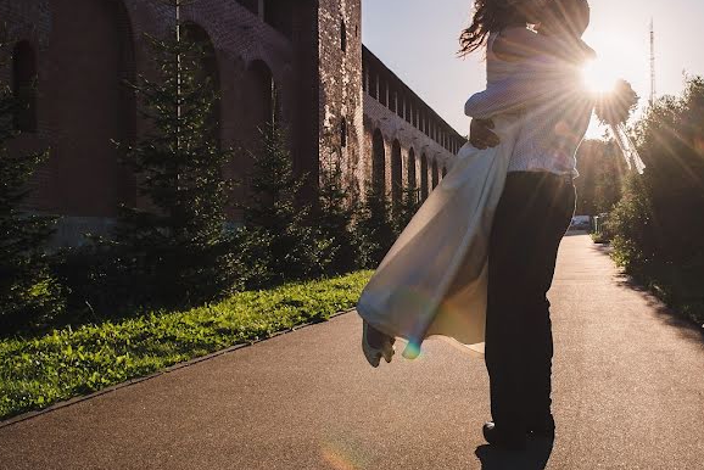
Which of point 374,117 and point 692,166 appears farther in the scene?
point 374,117

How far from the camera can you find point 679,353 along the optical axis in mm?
7152

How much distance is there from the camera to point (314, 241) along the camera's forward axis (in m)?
18.8

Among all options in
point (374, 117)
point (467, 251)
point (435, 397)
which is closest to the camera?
point (467, 251)

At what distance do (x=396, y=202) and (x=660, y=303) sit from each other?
20444mm

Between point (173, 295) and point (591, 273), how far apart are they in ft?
40.8

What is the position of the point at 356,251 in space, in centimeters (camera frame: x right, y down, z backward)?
(13, 44, -2275)

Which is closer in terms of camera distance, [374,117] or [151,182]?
[151,182]

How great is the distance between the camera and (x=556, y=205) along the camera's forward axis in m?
3.66

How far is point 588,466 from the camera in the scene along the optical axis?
11.6 ft

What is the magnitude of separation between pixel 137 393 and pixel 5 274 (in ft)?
13.3

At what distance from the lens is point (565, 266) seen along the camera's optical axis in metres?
24.8

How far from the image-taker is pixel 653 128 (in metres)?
20.3

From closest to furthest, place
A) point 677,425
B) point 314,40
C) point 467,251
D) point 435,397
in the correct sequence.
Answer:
point 467,251 < point 677,425 < point 435,397 < point 314,40

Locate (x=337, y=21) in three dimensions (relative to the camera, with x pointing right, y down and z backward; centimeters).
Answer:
(-55, -836, -3178)

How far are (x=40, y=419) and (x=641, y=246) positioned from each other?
62.7ft

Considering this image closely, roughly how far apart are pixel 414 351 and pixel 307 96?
26.0 m

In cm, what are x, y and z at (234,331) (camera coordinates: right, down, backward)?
(-123, 101, -883)

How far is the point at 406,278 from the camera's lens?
3692mm

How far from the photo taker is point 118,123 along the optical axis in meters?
17.9

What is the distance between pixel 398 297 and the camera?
12.1ft

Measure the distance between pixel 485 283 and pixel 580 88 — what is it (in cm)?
103
